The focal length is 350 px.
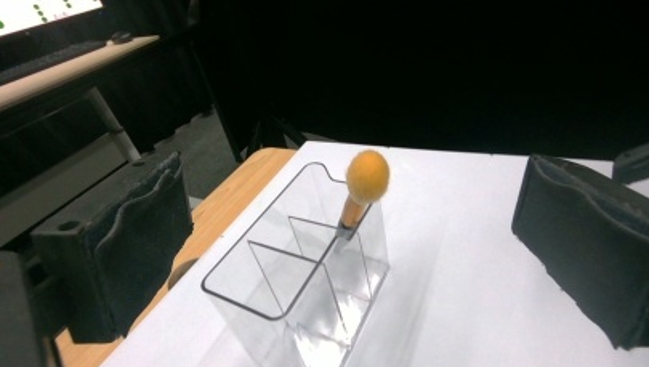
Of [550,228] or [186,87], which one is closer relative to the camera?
[550,228]

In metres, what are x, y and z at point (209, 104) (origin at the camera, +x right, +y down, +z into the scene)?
(-0.836, -0.569, 2.522)

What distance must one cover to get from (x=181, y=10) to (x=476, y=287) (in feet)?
7.848

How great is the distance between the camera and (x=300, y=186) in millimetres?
267

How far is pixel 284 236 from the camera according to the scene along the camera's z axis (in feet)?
0.831

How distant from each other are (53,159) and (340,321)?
66.85 inches

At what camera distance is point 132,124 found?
2090 mm

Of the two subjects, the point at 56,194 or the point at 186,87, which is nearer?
the point at 56,194

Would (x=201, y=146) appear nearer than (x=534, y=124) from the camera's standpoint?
No

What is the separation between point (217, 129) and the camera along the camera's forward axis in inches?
92.97

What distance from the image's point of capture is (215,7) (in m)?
1.221

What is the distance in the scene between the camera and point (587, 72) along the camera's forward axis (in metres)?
0.808

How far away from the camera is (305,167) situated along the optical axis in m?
0.273

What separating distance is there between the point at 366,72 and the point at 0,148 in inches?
55.97

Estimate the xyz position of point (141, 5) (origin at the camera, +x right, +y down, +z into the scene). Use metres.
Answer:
(-1.021, -0.994, 1.930)

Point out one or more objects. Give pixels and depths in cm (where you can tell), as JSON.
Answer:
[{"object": "orange knob", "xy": [367, 175], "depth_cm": 16.4}, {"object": "holder", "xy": [260, 284], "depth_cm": 22.7}, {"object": "screen", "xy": [36, 5]}]

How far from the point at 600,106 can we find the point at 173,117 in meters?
2.241

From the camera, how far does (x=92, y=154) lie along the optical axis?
59.44 inches
